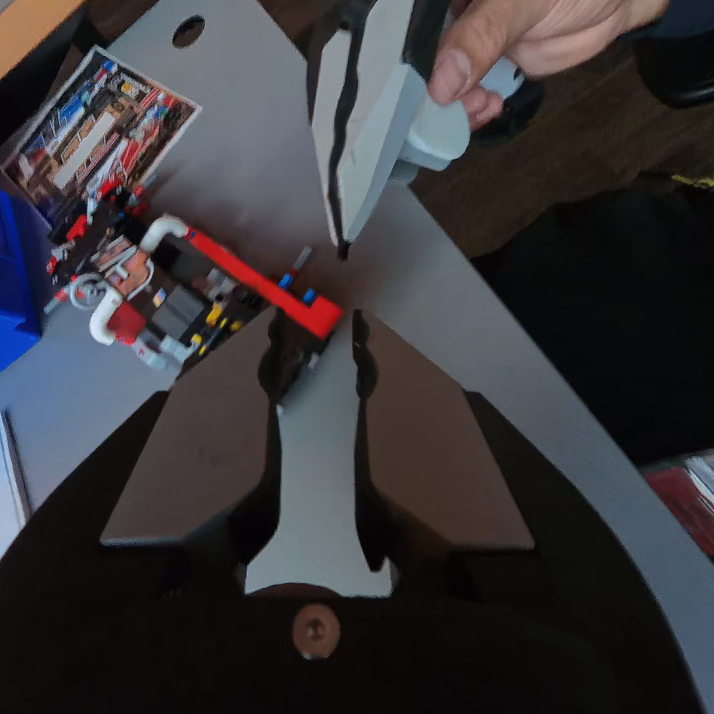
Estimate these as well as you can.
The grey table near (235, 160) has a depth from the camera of 28.6 cm.
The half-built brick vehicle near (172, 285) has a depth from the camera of 18.7 cm.
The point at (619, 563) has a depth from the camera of 6.6 cm.
